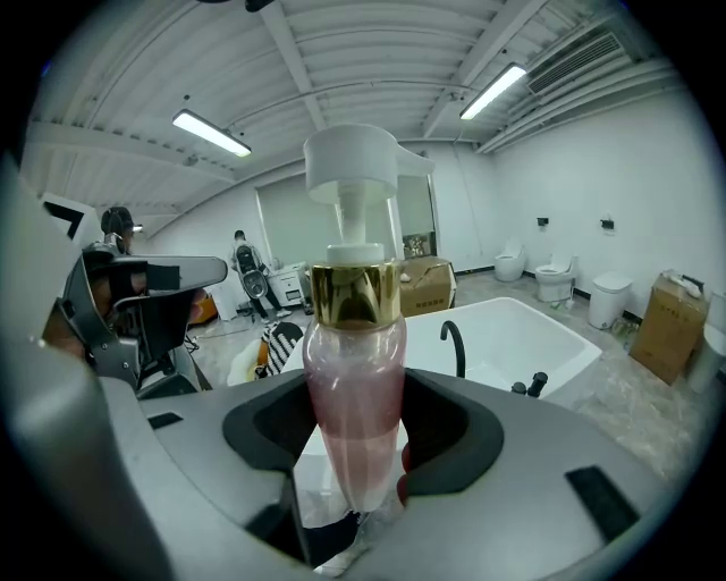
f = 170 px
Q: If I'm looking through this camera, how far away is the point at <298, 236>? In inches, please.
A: Around 127.7 inches.
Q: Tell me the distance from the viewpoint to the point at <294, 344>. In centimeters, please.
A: It's about 121.8 centimeters away.
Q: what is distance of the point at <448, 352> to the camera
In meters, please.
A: The camera is 1.043 meters from the point at <448, 352>.
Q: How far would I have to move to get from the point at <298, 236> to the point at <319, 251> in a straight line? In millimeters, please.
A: Roughly 515 millimeters.
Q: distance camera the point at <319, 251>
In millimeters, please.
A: Around 3332 millimeters.
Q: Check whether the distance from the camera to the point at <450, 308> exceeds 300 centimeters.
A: no
